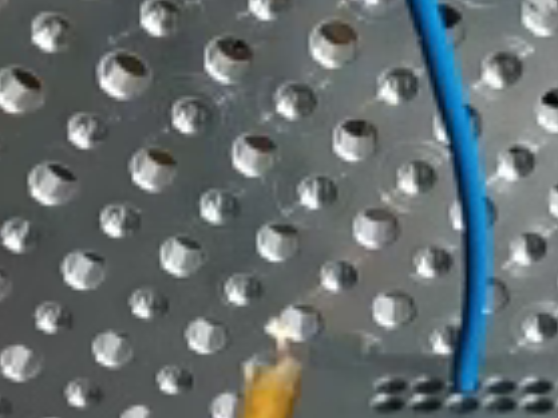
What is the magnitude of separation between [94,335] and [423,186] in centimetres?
7.8

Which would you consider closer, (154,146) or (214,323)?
(154,146)

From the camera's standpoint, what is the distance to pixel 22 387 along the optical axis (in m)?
0.28

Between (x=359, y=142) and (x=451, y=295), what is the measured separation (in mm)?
39

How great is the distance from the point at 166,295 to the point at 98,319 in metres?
0.02

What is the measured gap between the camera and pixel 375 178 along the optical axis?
0.24 m

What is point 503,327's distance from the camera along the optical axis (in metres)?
0.26

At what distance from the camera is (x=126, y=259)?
0.26 meters

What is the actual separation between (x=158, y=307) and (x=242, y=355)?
2.1 cm

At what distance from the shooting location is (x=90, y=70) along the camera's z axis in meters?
0.24

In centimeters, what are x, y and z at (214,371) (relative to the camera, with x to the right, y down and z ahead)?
(-1.4, 3.5, 26.8)

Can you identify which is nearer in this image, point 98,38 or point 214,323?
point 98,38

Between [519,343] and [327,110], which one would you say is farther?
[519,343]

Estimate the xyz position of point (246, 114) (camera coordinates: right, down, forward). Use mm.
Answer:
(-6, -18, 237)

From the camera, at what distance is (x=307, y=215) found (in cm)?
24.6

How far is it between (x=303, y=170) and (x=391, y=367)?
12.1 cm

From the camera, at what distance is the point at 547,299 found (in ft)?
0.82

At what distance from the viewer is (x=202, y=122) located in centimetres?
24.1

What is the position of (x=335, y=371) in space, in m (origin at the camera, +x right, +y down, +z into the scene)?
(0.006, 0.017, 0.123)

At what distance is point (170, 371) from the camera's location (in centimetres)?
27.3

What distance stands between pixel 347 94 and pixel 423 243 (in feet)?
0.12
